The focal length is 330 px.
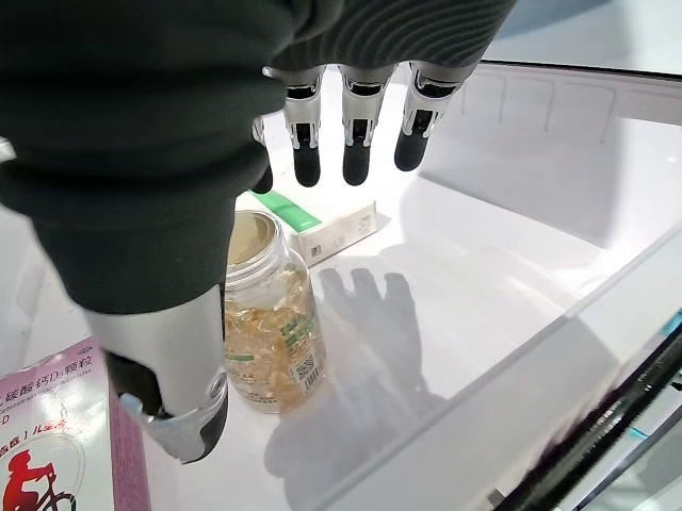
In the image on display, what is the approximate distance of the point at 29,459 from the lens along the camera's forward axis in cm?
12.8

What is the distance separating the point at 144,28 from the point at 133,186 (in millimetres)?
21

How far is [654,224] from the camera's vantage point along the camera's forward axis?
0.588 ft

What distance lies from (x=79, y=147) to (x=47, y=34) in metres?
0.01

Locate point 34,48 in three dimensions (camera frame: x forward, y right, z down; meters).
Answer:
(0.039, -0.036, -0.026)

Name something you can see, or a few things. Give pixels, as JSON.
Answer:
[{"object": "flat white-and-green medicine box", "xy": [320, 226]}, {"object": "green-and-white label", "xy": [293, 333]}]

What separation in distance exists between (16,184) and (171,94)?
0.083ft

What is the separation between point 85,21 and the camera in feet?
0.12

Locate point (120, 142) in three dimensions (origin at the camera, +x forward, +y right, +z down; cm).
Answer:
(4.5, -2.9, -1.6)

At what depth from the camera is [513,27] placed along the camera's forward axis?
19.9 cm

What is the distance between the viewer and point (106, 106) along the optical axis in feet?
0.14

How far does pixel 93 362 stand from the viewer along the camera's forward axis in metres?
0.16

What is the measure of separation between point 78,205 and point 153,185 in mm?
10

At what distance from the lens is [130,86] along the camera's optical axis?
43 mm

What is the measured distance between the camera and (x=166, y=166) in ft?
0.16
